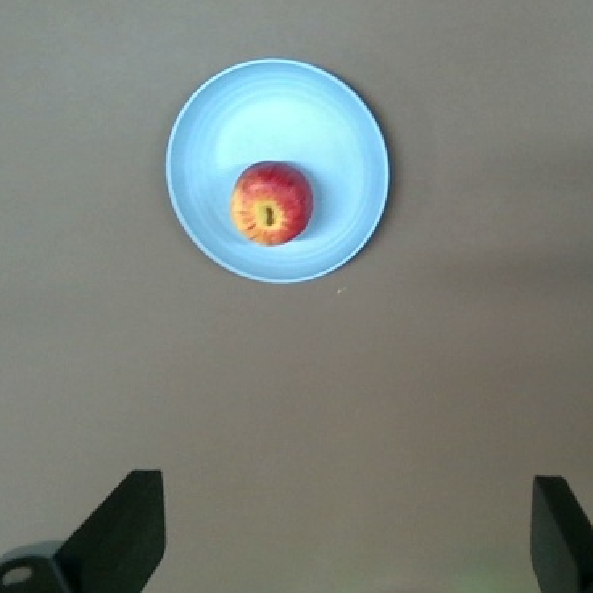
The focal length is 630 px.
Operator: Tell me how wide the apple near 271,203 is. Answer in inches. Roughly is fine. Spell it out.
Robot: three inches
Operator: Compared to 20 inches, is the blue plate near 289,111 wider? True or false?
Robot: false
